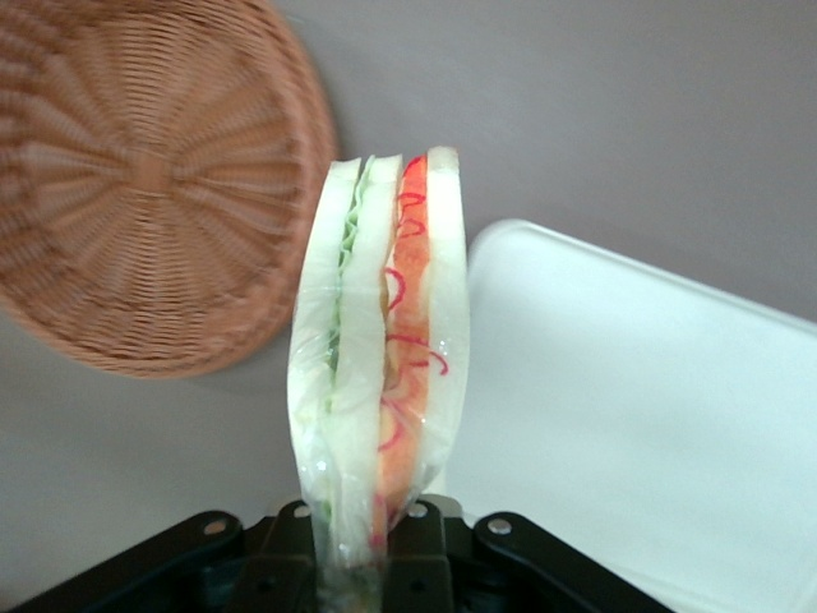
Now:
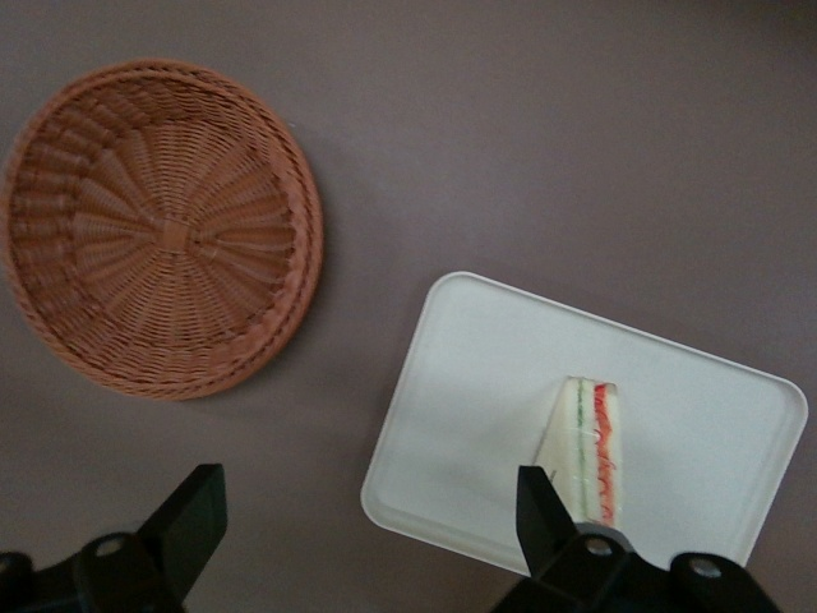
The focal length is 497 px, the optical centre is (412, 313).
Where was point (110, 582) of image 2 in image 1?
on the gripper
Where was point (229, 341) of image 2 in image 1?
[226, 306]
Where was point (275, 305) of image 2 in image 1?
[278, 263]
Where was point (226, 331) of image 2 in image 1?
[223, 293]
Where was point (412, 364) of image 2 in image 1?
hidden
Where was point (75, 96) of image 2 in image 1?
out of view
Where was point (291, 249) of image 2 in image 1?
[297, 191]
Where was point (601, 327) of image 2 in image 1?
[695, 295]
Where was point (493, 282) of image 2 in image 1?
[558, 236]
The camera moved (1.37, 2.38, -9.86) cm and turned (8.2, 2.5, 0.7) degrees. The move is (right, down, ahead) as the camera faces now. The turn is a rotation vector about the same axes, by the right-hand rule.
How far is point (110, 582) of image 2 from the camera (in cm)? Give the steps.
Match in image 1: it moves with the camera, so can't triangulate
Estimated depth ≈ 9.2 cm
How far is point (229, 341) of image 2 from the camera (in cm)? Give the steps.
Match in image 1: (226, 306)
Lens distortion: small
Corrected for the turn = (226, 306) rotated by (-8.2, -2.5, -0.7) degrees = (199, 380)
Disparity in y = 380 - 341 = 39 px
Pixels from centre = 380 - 313 = 67 px
Depth = (focal length · move down - pixels from centre · move ahead) / disparity = (497 · 2.38 - 67 · (-9.86)) / 39 = (1182.86 - (-660.62)) / 39 = 1843.48 / 39 = 47.3 cm
